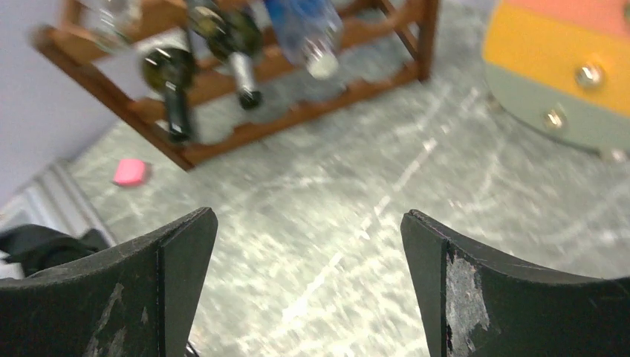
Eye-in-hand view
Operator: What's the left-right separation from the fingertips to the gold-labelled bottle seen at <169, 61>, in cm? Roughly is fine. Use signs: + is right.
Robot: -19
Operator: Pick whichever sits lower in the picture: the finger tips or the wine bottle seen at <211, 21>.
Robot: The finger tips.
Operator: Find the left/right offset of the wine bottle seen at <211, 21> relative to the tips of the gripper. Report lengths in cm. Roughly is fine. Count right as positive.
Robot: -10
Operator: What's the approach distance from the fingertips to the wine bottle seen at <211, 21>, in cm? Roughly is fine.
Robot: 22
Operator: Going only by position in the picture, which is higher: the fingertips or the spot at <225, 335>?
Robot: The fingertips.
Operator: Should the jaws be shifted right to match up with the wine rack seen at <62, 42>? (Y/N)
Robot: N.
